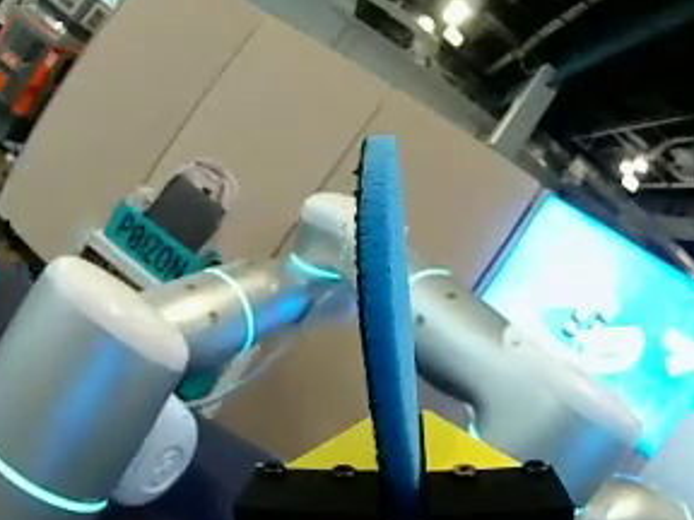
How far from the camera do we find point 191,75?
2.299m

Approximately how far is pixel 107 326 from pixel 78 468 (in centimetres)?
7.6

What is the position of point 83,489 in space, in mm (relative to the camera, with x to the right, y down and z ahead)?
(-138, 119, 218)

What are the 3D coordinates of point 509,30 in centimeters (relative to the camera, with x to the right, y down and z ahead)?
(213.6, -308.6, 609.0)

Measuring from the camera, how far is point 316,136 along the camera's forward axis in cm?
224.4

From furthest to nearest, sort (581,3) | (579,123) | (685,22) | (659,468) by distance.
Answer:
1. (579,123)
2. (581,3)
3. (685,22)
4. (659,468)

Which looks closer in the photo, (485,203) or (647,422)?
(647,422)

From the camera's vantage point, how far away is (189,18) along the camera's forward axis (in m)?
2.298

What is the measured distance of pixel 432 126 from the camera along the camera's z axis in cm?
218.7

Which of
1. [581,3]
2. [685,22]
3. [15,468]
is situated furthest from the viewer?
[581,3]

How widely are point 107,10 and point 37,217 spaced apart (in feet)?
7.643

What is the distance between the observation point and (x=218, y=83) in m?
2.291

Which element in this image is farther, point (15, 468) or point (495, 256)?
point (495, 256)

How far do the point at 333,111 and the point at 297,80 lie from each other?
0.238 m

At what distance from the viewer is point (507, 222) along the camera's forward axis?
213.0 cm

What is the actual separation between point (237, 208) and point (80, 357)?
2093 millimetres

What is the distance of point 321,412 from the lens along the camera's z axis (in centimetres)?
221.6

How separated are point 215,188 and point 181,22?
1.042m

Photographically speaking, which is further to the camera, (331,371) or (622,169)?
(622,169)

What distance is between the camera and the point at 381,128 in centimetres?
221.4

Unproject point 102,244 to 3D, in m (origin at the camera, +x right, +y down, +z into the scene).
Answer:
(-0.915, -0.043, 1.748)

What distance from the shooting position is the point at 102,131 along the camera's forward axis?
2.314 meters

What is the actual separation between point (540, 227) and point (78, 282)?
1895 millimetres
